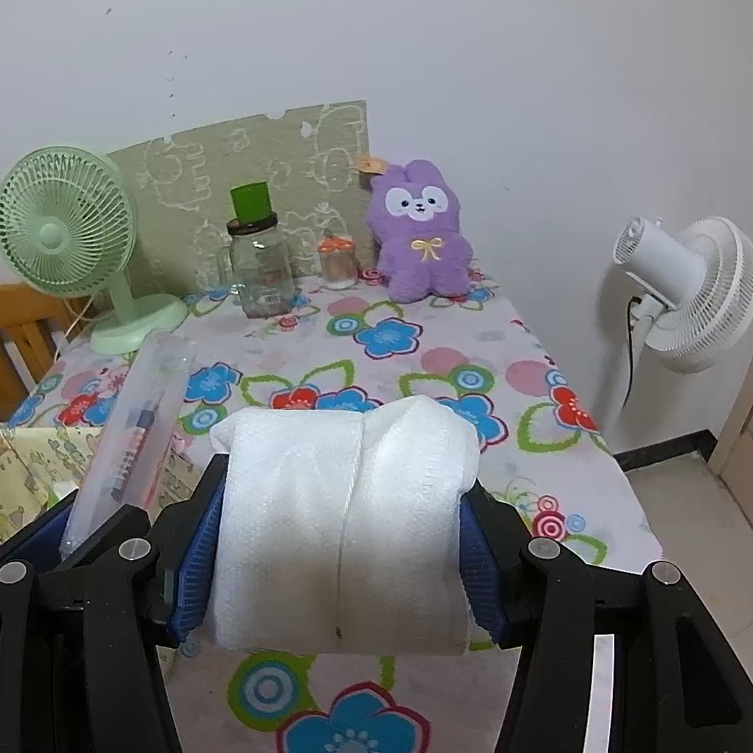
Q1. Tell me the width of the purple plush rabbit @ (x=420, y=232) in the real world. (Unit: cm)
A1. ~12.3 cm.

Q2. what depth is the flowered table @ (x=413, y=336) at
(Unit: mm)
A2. ~520 mm.

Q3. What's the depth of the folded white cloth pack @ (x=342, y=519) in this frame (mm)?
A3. ~94 mm.

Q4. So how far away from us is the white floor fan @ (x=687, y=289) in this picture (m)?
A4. ~0.532 m.

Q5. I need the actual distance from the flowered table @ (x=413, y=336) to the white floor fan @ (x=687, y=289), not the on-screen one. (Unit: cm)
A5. ~48.5 cm.

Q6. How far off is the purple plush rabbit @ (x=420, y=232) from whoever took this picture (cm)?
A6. ~57.5 cm.

